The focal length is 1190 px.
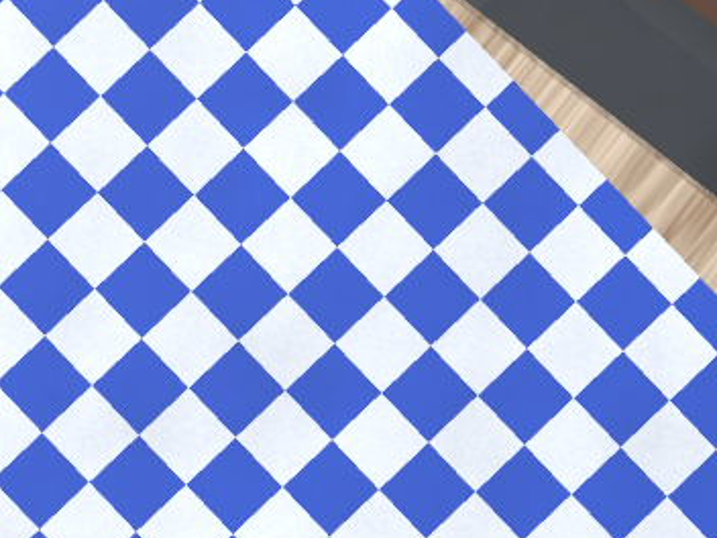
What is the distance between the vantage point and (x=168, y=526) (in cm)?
25.4

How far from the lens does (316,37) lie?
10.12 inches

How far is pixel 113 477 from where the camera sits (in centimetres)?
25.4

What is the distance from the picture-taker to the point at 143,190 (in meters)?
0.255

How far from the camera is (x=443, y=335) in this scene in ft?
0.840

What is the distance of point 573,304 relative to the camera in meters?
0.257

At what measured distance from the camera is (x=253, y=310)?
25.5 cm
